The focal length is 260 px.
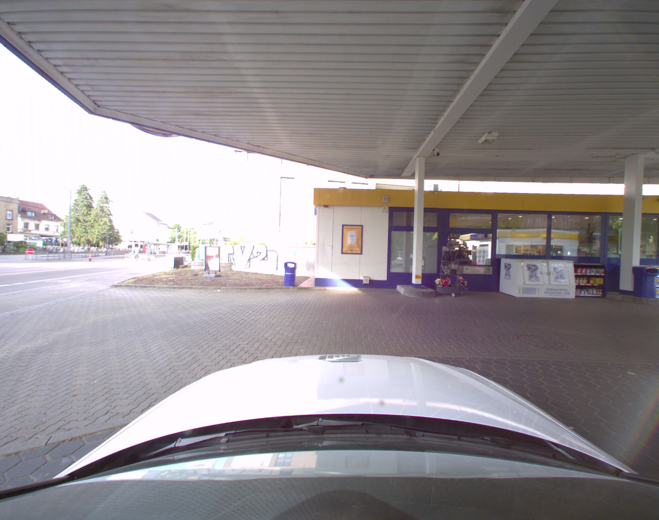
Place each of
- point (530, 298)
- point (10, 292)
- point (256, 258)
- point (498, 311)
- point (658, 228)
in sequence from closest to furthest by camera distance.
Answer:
point (498, 311) → point (530, 298) → point (658, 228) → point (10, 292) → point (256, 258)

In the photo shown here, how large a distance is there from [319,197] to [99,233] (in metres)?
77.2

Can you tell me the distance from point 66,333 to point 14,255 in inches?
1992

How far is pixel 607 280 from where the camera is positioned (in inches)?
349

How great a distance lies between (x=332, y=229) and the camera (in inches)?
369

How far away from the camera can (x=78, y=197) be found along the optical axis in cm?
6404

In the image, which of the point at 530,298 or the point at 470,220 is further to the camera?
the point at 470,220

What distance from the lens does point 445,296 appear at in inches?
316

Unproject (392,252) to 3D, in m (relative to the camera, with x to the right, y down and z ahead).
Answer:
(2.31, -0.28, 9.33)

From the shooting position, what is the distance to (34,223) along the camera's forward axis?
67148mm

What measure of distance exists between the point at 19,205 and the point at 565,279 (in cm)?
10435

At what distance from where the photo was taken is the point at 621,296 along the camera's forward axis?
25.7 feet

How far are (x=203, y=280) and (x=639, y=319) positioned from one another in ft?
47.0

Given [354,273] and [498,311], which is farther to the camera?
[354,273]

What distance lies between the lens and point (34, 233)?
221 ft

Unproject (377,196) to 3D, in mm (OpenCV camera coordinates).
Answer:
(1721, -2253, 9145)

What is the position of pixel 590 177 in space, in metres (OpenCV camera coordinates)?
(10.62, -3.31, 10.20)

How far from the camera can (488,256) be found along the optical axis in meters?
9.10

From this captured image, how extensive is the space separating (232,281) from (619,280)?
45.9 feet

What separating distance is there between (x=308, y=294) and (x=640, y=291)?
10103 mm

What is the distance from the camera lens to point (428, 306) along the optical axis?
22.1 ft

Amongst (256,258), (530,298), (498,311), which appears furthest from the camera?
(256,258)
